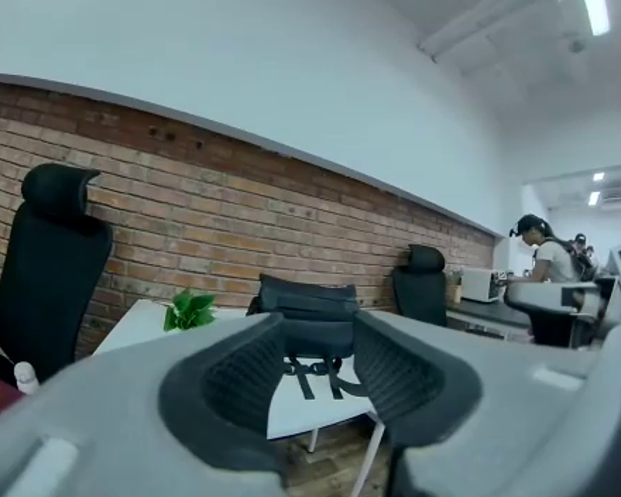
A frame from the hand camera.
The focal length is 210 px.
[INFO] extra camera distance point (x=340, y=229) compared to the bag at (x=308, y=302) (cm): 46.1
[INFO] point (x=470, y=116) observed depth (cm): 145.9
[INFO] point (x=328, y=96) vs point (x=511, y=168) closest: point (x=328, y=96)
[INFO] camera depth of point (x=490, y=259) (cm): 194.9
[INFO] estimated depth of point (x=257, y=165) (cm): 85.4
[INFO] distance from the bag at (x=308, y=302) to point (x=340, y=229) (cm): 54.7
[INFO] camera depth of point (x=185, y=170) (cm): 73.7
